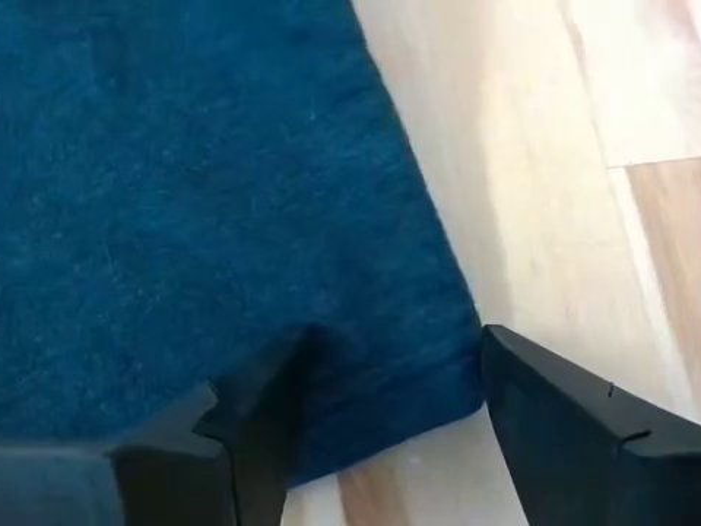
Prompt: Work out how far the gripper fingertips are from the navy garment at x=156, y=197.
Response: 6.6 centimetres

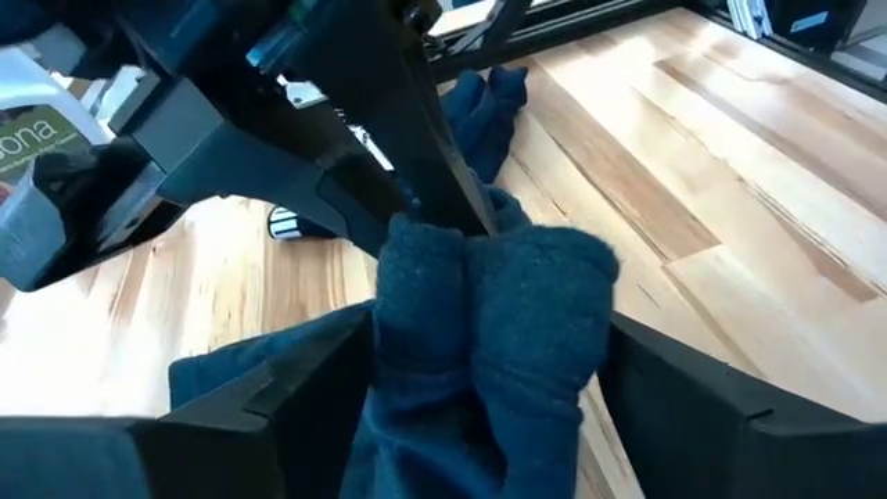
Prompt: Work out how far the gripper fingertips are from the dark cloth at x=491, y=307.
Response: 1.9 centimetres

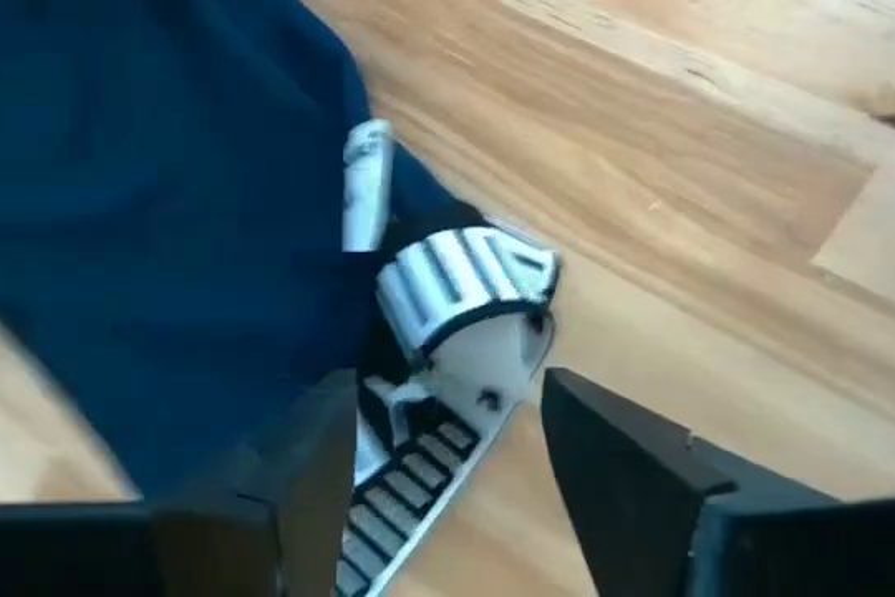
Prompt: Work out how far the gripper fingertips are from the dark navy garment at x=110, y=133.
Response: 21.5 centimetres

